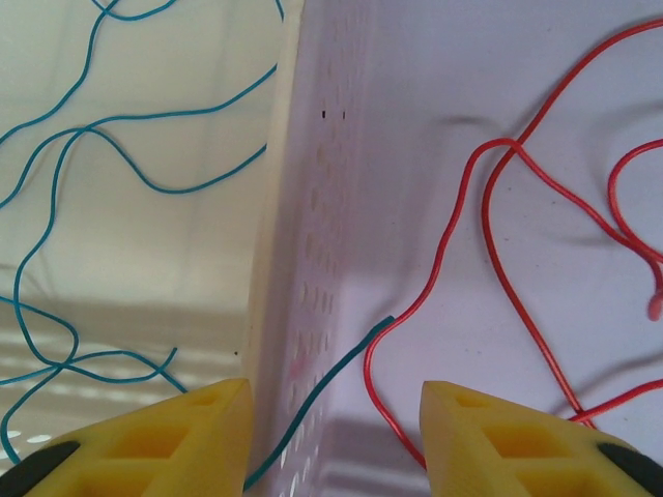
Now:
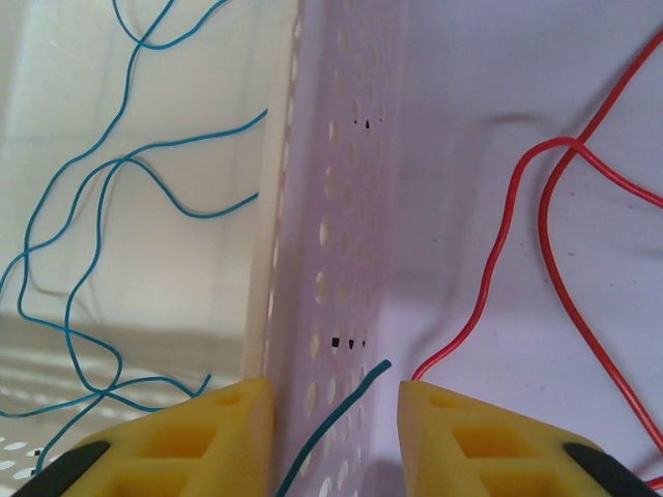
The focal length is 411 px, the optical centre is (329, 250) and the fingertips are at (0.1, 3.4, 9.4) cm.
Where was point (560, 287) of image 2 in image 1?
[498, 267]
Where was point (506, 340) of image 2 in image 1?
[451, 311]
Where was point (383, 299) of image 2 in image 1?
[345, 273]
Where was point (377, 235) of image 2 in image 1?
[344, 215]
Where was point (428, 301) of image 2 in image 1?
[384, 277]
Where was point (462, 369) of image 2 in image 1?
[414, 336]
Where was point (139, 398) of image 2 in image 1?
[99, 371]
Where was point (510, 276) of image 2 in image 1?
[457, 257]
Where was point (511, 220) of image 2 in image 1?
[461, 207]
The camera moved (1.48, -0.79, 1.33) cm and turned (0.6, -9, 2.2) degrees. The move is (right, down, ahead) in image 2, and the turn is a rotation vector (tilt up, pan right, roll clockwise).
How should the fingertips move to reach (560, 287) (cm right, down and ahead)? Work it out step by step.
In image 1: (498, 267)
Lens distortion: small
Without the rotation = (498, 267) rotated by (-0.6, 9, -2.2) degrees = (580, 265)
Disparity in y = 265 - 287 = -22 px
Pixels from centre = 265 - 250 = 15 px
Depth = (focal length · move down - pixels from centre · move ahead) / disparity = (411 · (-0.79) - 15 · 1.33) / (-22) = (-324.69 - 19.95) / (-22) = -344.64 / (-22) = 15.7 cm
Right of the camera = (x - centre x) · depth / focal length = (560 - 329) · 15.7 / 411 = 8.8 cm
Down from the camera = (y - centre y) · depth / focal length = (287 - 250) · 15.7 / 411 = 1.4 cm
From the fingertips = (right, down, depth) - fingertips = (8.8, 1.4, 15.7) - (0.1, 3.4, 9.4) = (8.7, -2.0, 6.3) cm
Would closing now pinch that exact spot? no
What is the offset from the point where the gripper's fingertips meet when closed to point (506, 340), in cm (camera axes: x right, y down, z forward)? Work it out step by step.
In image 1: (451, 311)
Lens distortion: small
Without the rotation = (451, 311) rotated by (-0.6, 9, -2.2) degrees = (528, 313)
Disparity in y = 313 - 340 = -27 px
Pixels from centre = 313 - 250 = 63 px
Depth = (focal length · move down - pixels from centre · move ahead) / disparity = (411 · (-0.79) - 63 · 1.33) / (-27) = (-324.69 - 83.79) / (-27) = -408.48 / (-27) = 15.1 cm
Right of the camera = (x - centre x) · depth / focal length = (506 - 329) · 15.1 / 411 = 6.5 cm
Down from the camera = (y - centre y) · depth / focal length = (340 - 250) · 15.1 / 411 = 3.3 cm
From the fingertips = (right, down, depth) - fingertips = (6.5, 3.3, 15.1) - (0.1, 3.4, 9.4) = (6.4, -0.1, 5.7) cm
Would closing now pinch that exact spot? no
